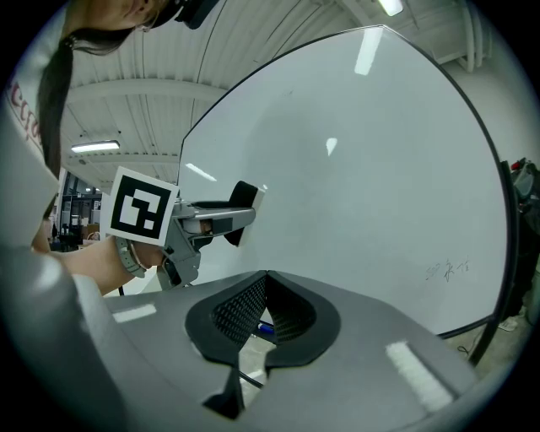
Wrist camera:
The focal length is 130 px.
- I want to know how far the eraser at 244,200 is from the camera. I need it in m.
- 0.210 m
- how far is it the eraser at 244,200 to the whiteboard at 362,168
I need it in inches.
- 8.2 in
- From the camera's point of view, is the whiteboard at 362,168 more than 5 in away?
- yes
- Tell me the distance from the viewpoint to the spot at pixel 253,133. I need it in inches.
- 12.2 in
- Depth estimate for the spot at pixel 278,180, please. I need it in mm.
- 269 mm
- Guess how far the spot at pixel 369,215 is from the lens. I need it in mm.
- 177 mm
